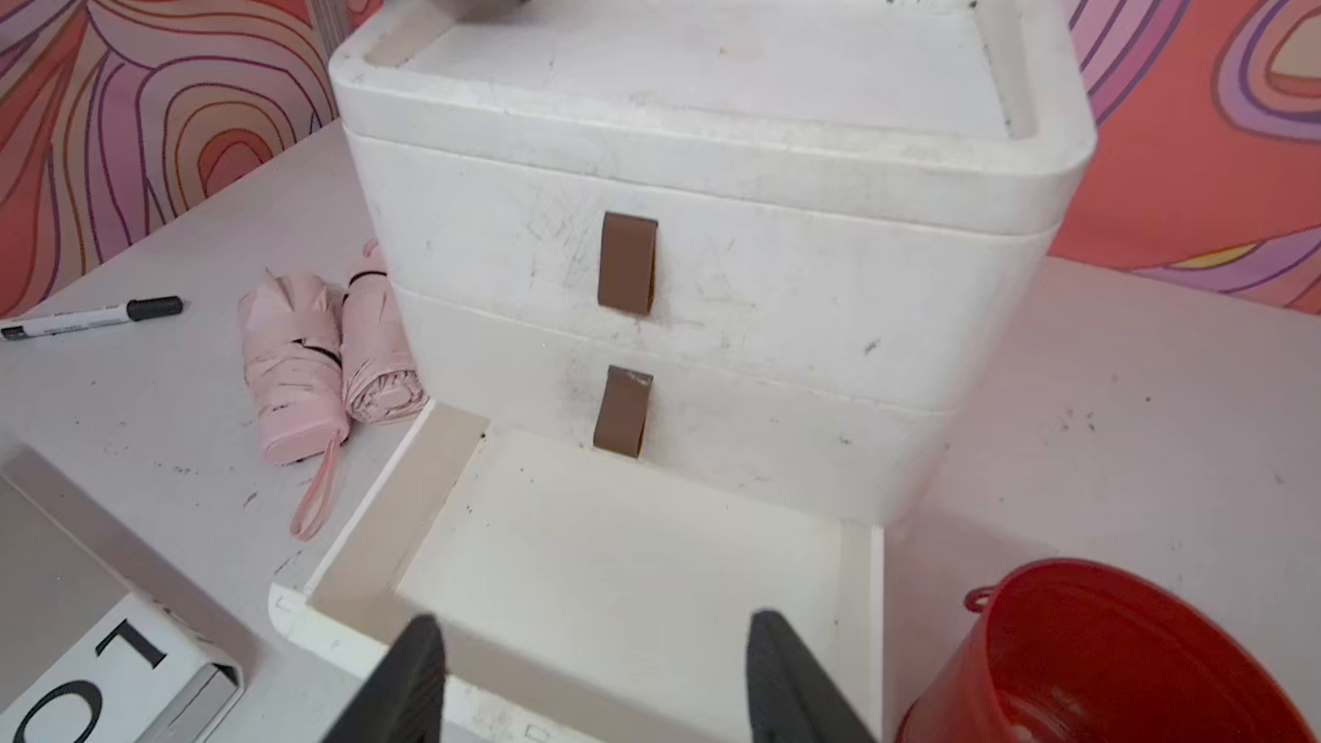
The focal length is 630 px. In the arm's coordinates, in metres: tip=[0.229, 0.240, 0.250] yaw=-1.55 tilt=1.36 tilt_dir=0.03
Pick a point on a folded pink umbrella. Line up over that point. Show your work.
Folded pink umbrella: pixel (304, 371)
Spot straight below the gripper: below the picture
Offset right in the picture: about -0.216 m
Offset up in the picture: about 0.260 m
Picture right, in the arm's axes = (cos(yaw), sin(yaw)) = (cos(-1.55), sin(-1.55)) = (0.021, -1.000)
Picture up, in the arm's axes = (-sin(yaw), cos(yaw)) = (1.000, 0.021)
Move = offset right * picture right + offset up * picture up = -0.216 * (0.021, -1.000) + 0.260 * (1.000, 0.021) = (0.255, 0.221) m
Target = tip + move = (0.229, 0.240) + (0.255, 0.221) = (0.484, 0.461) m
Length of the move = sqrt(0.255^2 + 0.221^2) = 0.337 m
Already lined up (within 0.02 m)? 0.337 >= 0.02, so no
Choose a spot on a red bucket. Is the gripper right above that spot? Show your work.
Red bucket: pixel (1140, 661)
Spot straight below the gripper: below the picture
Offset right in the picture: about 0.202 m
Offset up in the picture: about 0.063 m
Picture right, in the arm's axes = (cos(yaw), sin(yaw)) = (cos(-1.55), sin(-1.55)) = (0.021, -1.000)
Picture up, in the arm's axes = (-sin(yaw), cos(yaw)) = (1.000, 0.021)
Move = offset right * picture right + offset up * picture up = 0.202 * (0.021, -1.000) + 0.063 * (1.000, 0.021) = (0.067, -0.201) m
Target = tip + move = (0.229, 0.240) + (0.067, -0.201) = (0.296, 0.039) m
Length of the move = sqrt(0.067^2 + (-0.201)^2) = 0.212 m
Lined up (within 0.02 m)? 0.212 >= 0.02, so no
